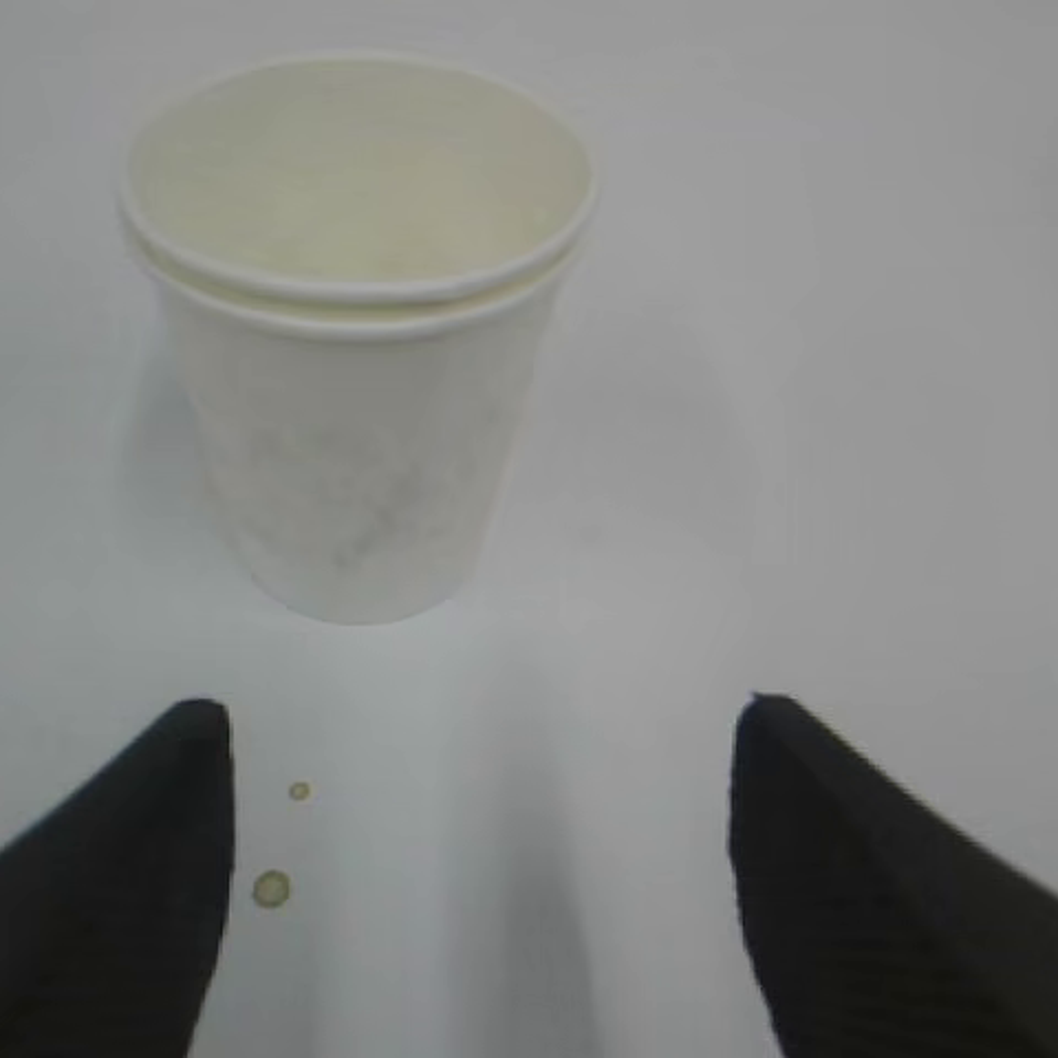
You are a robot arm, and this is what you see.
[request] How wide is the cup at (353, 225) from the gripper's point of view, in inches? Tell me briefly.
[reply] The cup at (353, 225) is roughly 3 inches across.
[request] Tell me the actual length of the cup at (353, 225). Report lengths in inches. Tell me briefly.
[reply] The length of the cup at (353, 225) is about 4 inches.
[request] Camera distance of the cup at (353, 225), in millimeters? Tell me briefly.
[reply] From the lens, the cup at (353, 225) is about 216 millimeters away.
